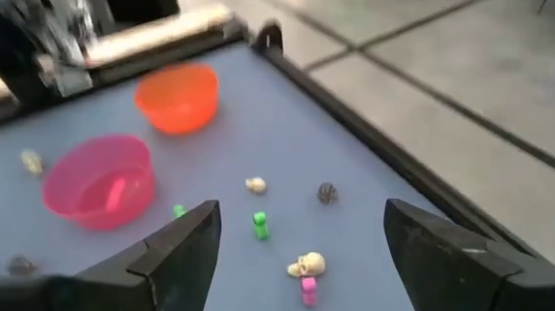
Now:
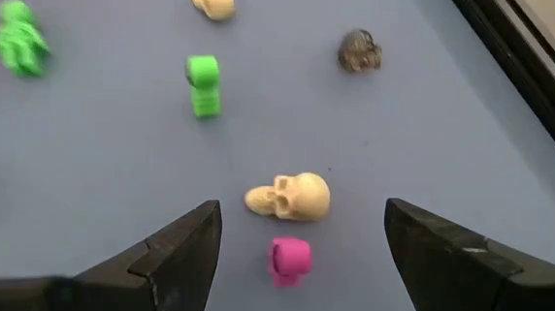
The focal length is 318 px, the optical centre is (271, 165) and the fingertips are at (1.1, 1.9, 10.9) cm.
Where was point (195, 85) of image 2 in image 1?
[257, 224]
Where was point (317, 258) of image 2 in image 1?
[326, 292]
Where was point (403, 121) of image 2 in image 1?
[356, 222]
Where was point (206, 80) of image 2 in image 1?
[261, 222]
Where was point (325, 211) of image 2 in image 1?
[323, 267]
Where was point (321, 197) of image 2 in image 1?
[319, 261]
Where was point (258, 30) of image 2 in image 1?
[279, 193]
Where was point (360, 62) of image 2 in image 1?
[328, 198]
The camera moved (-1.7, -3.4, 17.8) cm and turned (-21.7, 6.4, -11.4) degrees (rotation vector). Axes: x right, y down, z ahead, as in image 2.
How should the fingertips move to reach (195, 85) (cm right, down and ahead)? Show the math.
In image 1: (257, 224)
Lens distortion: small
With the camera's turn undone = (257, 224) rotated by (21.7, -6.4, 11.4) degrees = (221, 95)
Disparity in x = 221 - 195 = 26 px
Pixels from centre = 221 - 271 = -50 px
Depth = (focal length * move right - pixels from centre * move ahead) / disparity = (318 * (-1.7) - (-50) * 17.8) / 26 = (-540.6 - (-890)) / 26 = 349.4 / 26 = 13.4 cm
Right of the camera = (x - centre x) * depth / focal length = (195 - 271) * 13.4 / 318 = -3.2 cm
Down from the camera = (y - centre y) * depth / focal length = (85 - 165) * 13.4 / 318 = -3.4 cm
Offset = (right, down, depth) - fingertips = (-3.2, -3.4, 13.4) - (1.1, 1.9, 10.9) = (-4.3, -5.3, 2.5) cm
Between the fingers? no
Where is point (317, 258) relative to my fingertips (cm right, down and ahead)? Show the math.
In image 1: (326, 292)
Lens distortion: small
With the camera's turn undone = (326, 292) rotated by (21.7, -6.4, 11.4) degrees = (275, 170)
Disparity in y = 170 - 258 = -88 px
Pixels from centre = 170 - 165 = 5 px
Depth = (focal length * move down - pixels from centre * move ahead) / disparity = (318 * (-3.4) - 5 * 17.8) / (-88) = (-1081.2 - 89) / (-88) = -1170.2 / (-88) = 13.3 cm
Right of the camera = (x - centre x) * depth / focal length = (317 - 271) * 13.3 / 318 = 1.9 cm
Down from the camera = (y - centre y) * depth / focal length = (258 - 165) * 13.3 / 318 = 3.9 cm
Offset = (right, down, depth) - fingertips = (1.9, 3.9, 13.3) - (1.1, 1.9, 10.9) = (0.8, 2.0, 2.4) cm
Between the fingers? no
